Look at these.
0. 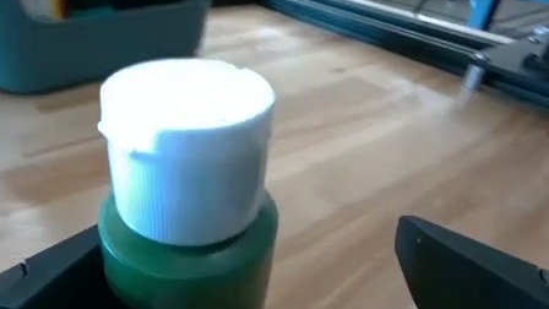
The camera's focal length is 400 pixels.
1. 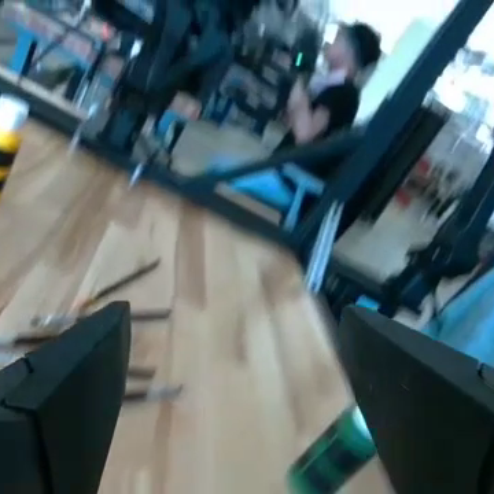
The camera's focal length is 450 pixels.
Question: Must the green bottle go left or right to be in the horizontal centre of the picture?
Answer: Left

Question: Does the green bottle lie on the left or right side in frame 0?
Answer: Left

